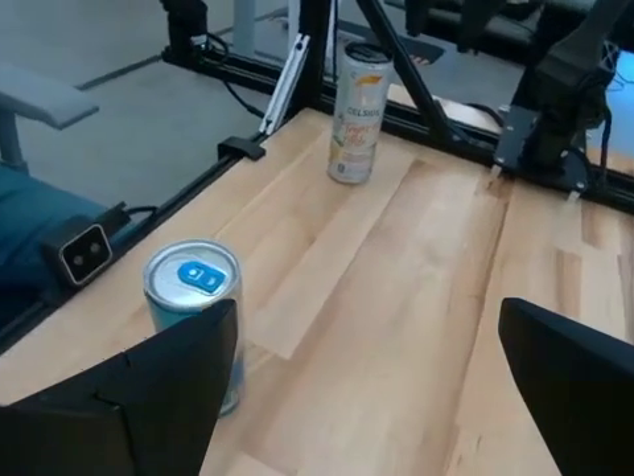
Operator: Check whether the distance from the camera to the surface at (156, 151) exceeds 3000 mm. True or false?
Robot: false
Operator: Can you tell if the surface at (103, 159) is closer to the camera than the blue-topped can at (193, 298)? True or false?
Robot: false
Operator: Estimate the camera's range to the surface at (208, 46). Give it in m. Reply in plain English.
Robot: Relative to the camera, the surface at (208, 46) sits at a depth of 0.749 m.
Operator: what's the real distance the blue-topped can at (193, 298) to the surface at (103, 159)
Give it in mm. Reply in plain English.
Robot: Straight-line distance, the blue-topped can at (193, 298) to the surface at (103, 159): 1879 mm.
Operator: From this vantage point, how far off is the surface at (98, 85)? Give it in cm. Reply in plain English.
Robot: The range from the camera to the surface at (98, 85) is 235.4 cm.
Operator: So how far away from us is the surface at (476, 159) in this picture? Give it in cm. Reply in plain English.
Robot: From where the picture was taken, the surface at (476, 159) is about 60.7 cm away.
